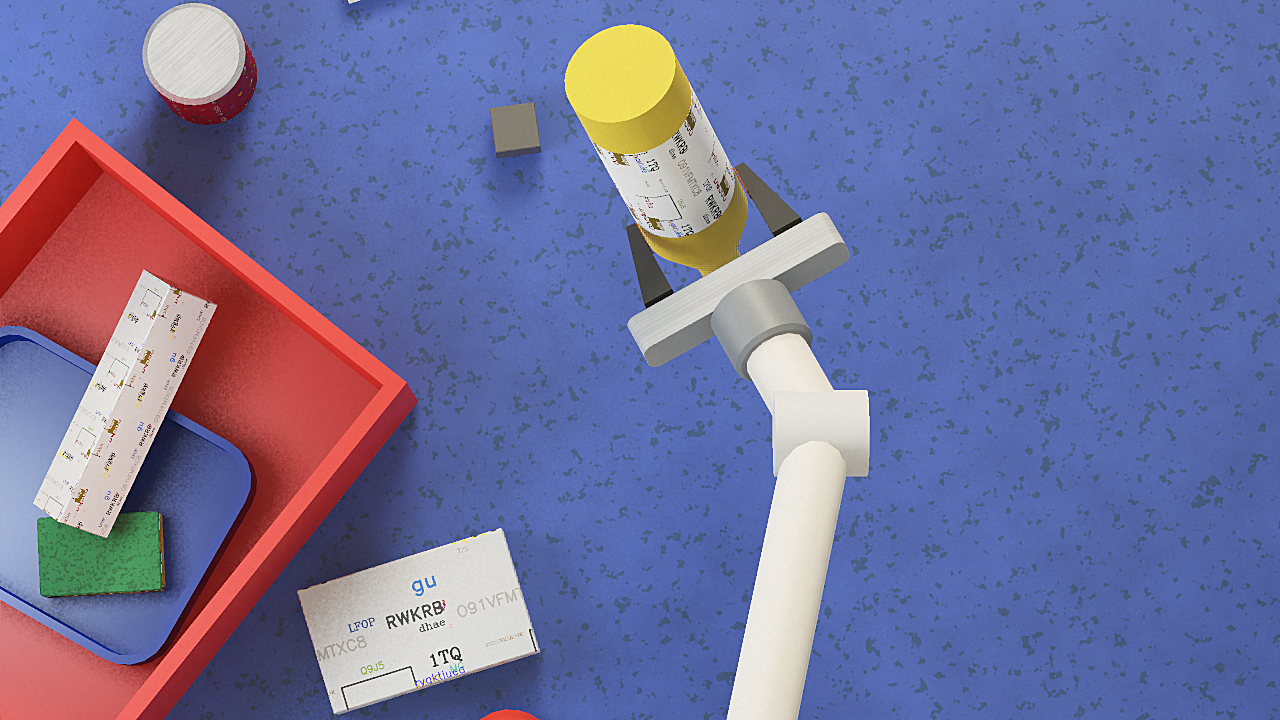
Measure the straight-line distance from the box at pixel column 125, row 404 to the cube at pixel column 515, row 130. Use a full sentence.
The vector from the box at pixel column 125, row 404 to the cube at pixel column 515, row 130 has a length of 0.35 metres.
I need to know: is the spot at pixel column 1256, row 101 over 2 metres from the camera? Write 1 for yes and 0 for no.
1
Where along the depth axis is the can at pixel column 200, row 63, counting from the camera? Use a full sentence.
Measured from the camera, the can at pixel column 200, row 63 is 3.17 metres away.
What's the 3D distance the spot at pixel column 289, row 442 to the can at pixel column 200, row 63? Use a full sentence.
The distance from the spot at pixel column 289, row 442 to the can at pixel column 200, row 63 is 0.29 metres.
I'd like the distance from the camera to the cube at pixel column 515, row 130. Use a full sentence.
From where the picture was taken, the cube at pixel column 515, row 130 is about 3.24 metres away.
